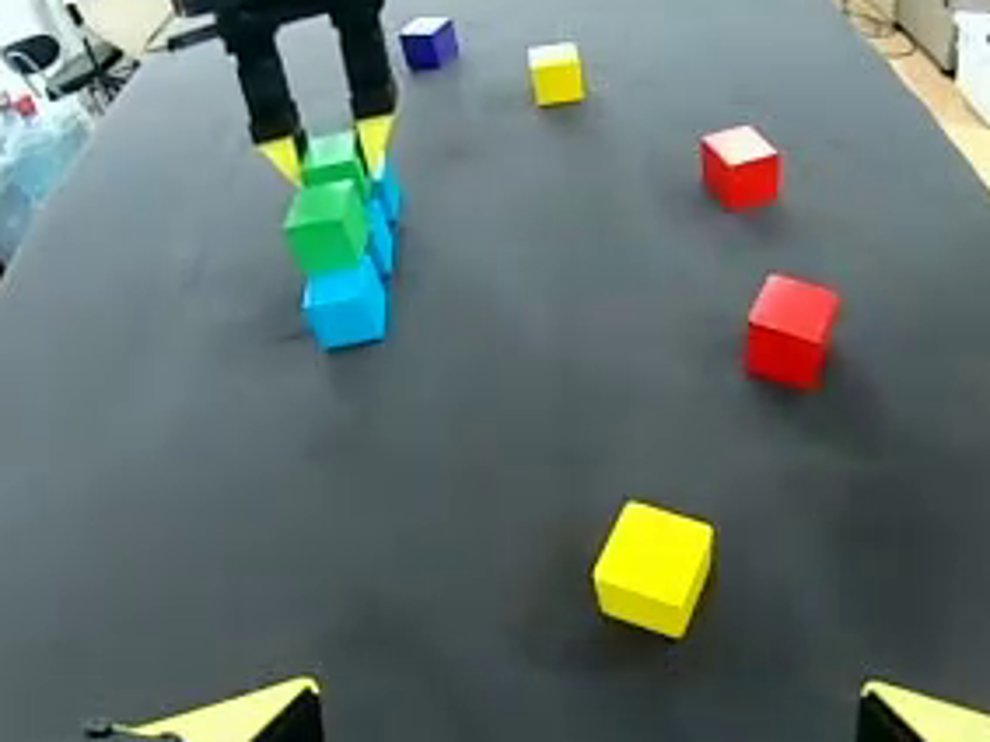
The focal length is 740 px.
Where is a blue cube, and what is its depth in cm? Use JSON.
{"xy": [348, 302], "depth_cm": 31.8}
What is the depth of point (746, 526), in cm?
26.6
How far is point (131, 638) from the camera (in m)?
0.260
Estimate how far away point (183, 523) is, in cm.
29.1
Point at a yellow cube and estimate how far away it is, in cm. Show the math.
Pixel: (648, 575)
Edges: (633, 621), (671, 515)
Apparent size = √((671 - 633)² + (621 - 515)²) = 113 px
Real size ≈ 3.7 cm
Distance from the camera = focal length · real size / apparent size = 740 · 3.7 / 113 = 24.2 cm
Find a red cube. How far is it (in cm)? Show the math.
Pixel: (788, 323)
Edges: (777, 383), (801, 280)
Apparent size = √((801 - 777)² + (383 - 280)²) = 106 px
Real size ≈ 4.3 cm
Distance from the camera = focal length · real size / apparent size = 740 · 4.3 / 106 = 30.0 cm
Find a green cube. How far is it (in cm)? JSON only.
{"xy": [323, 225], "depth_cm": 30.5}
